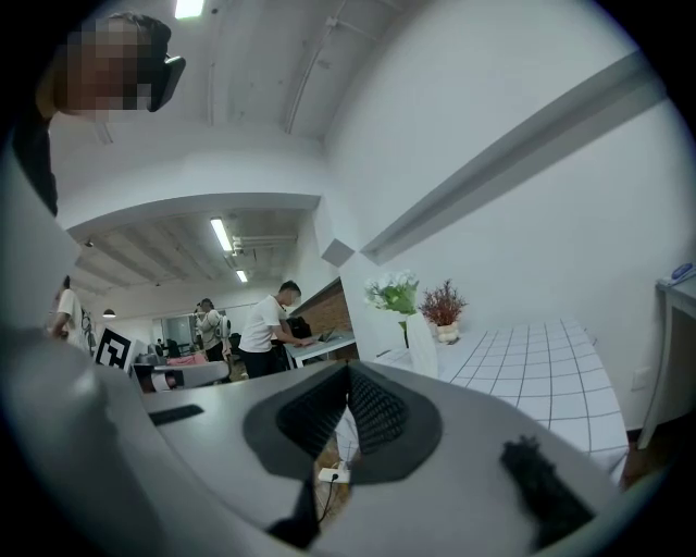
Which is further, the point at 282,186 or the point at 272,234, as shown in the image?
the point at 272,234

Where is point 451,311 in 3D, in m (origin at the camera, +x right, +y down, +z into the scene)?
(0.437, 0.143, 0.638)

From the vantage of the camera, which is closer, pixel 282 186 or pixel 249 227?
pixel 282 186

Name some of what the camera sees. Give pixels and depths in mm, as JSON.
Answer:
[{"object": "small pot", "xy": [448, 335], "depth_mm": 640}]

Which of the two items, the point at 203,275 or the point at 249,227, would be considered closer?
the point at 249,227

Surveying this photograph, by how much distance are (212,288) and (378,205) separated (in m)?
6.981

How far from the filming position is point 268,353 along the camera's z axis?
4.934ft

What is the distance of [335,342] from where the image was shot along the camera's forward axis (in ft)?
5.406

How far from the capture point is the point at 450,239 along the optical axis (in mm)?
779

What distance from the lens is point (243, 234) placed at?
3.315m

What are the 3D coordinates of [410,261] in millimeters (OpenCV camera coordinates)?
(398, -114, 1055)

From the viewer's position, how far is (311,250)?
277.3 cm

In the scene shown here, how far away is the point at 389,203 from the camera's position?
0.928 metres

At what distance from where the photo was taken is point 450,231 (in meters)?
0.770

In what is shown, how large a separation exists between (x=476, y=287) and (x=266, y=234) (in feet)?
13.390

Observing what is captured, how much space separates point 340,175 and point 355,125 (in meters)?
0.458

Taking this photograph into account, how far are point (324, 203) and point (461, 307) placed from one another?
4.352ft

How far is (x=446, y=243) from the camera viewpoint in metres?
0.806
